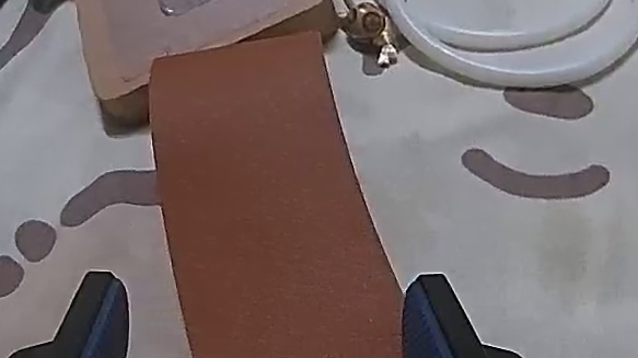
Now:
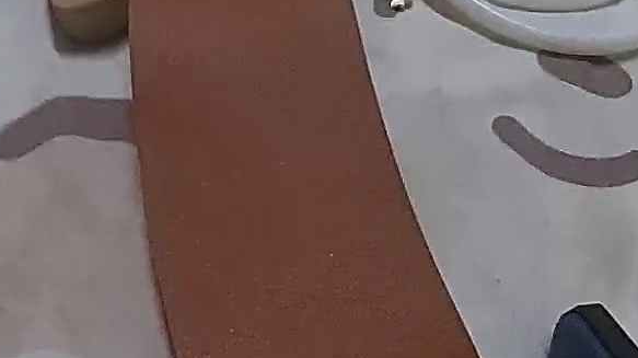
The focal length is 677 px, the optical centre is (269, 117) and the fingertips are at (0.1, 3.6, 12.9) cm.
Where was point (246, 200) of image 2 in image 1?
[245, 242]
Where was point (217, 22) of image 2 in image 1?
[220, 103]
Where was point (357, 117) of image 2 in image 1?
[332, 163]
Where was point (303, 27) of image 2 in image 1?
[288, 94]
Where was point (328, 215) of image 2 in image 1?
[309, 247]
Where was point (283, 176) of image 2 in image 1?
[273, 220]
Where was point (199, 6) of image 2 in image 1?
[205, 85]
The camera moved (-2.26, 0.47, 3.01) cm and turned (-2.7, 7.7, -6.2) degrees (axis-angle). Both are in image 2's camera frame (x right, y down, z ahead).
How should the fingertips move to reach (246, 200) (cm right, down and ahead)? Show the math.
Same point in image 1: (245, 242)
Lens distortion: small
With the camera's turn undone = (245, 242) rotated by (2.7, -7.7, 6.2) degrees = (142, 203)
Disparity in x = 142 − 246 = -104 px
Pixels from centre = 142 − 269 = -127 px
Depth = (focal length × move right − pixels from centre × move ahead) / disparity = (677 × (-2.26) − (-127) × 3.01) / (-104) = (-1530.02 − (-382.27)) / (-104) = -1147.75 / (-104) = 11.0 cm
Right of the camera = (x − centre x) × depth / focal length = (246 − 269) × 11.0 / 677 = -0.4 cm
Down from the camera = (y − centre y) × depth / focal length = (200 − 117) × 11.0 / 677 = 1.3 cm
From the fingertips = (right, down, depth) − fingertips = (-0.4, 1.3, 11.0) − (0.1, 3.6, 12.9) = (-0.5, -2.3, -1.9) cm
Is that point where the fingertips would close? no
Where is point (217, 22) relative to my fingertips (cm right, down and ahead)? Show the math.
Same point in image 1: (220, 103)
Lens distortion: small
With the camera's turn undone = (220, 103) rotated by (2.7, -7.7, 6.2) degrees = (131, 60)
Disparity in x = 131 − 217 = -86 px
Pixels from centre = 131 − 269 = -138 px
Depth = (focal length × move right − pixels from centre × move ahead) / disparity = (677 × (-2.26) − (-138) × 3.01) / (-86) = (-1530.02 − (-415.38)) / (-86) = -1114.64 / (-86) = 13.0 cm
Right of the camera = (x − centre x) × depth / focal length = (217 − 269) × 13.0 / 677 = -1.0 cm
Down from the camera = (y − centre y) × depth / focal length = (22 − 117) × 13.0 / 677 = -1.8 cm
From the fingertips = (right, down, depth) − fingertips = (-1.0, -1.8, 13.0) − (0.1, 3.6, 12.9) = (-1.1, -5.4, 0.1) cm
Is that point where the fingertips would close? no
